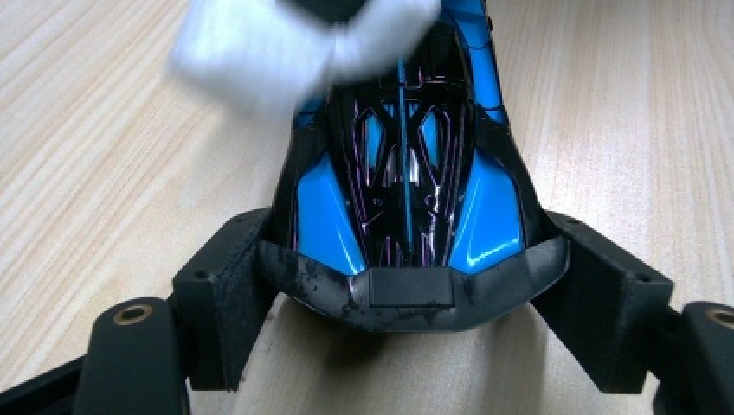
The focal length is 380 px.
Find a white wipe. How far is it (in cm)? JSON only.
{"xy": [258, 52], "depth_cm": 8.3}
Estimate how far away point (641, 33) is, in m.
0.152
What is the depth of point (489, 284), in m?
0.069
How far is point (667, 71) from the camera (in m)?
0.142
